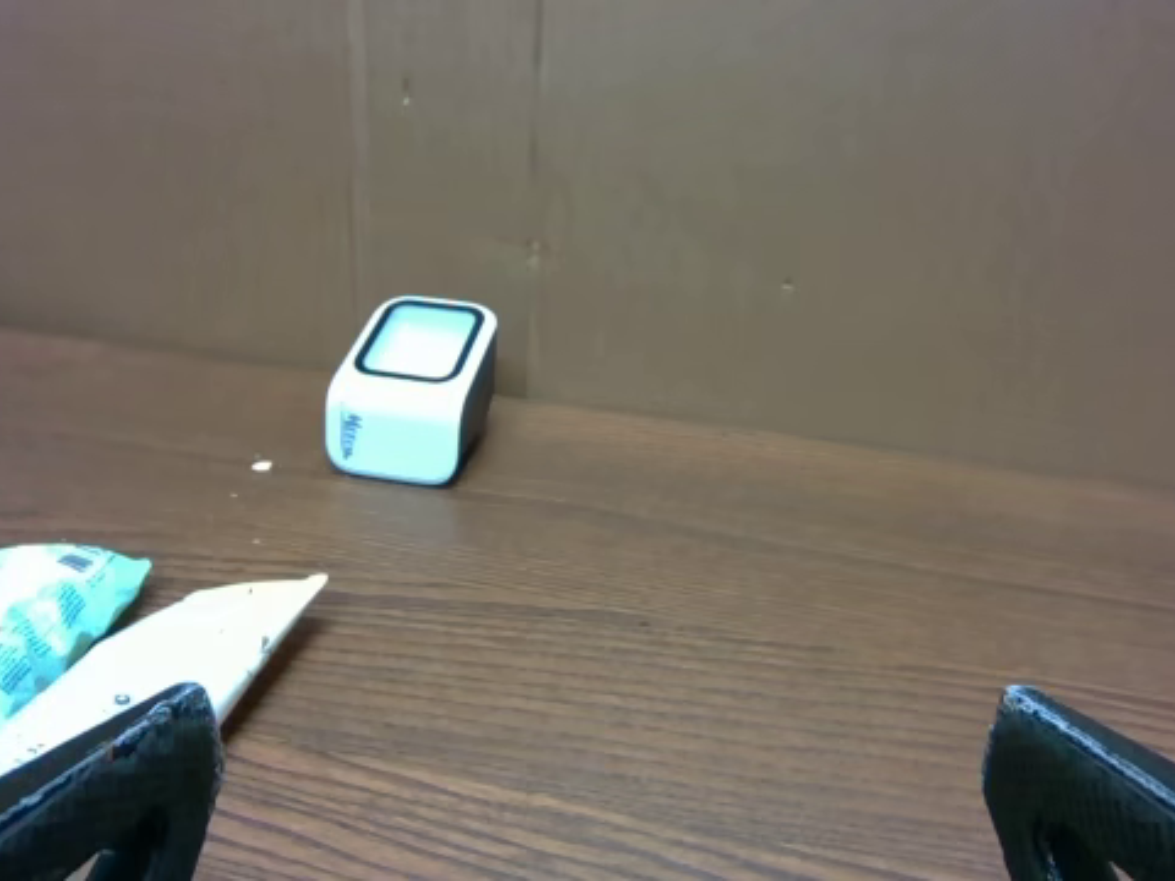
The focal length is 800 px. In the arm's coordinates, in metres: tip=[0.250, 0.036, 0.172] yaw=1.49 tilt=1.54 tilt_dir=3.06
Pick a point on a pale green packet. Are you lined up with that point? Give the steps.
Pale green packet: pixel (35, 598)
Spot straight below the gripper: below the picture
Offset right in the picture ≈ -0.231 m
Offset up in the picture ≈ 0.198 m
Picture right, in the arm's axes = (cos(yaw), sin(yaw)) = (cos(1.49), sin(1.49)) = (0.081, 0.997)
Picture up, in the arm's axes = (-sin(yaw), cos(yaw)) = (-0.997, 0.081)
Move = offset right × picture right + offset up × picture up = -0.231 × (0.081, 0.997) + 0.198 × (-0.997, 0.081) = (-0.216, -0.214) m
Goal = tip + move = (0.250, 0.036) + (-0.216, -0.214) = (0.034, -0.178) m
Distance to move = √((-0.216)² + (-0.214)²) = 0.304 m
Lined up (within 0.02 m)? 0.304 ≥ 0.02, so no
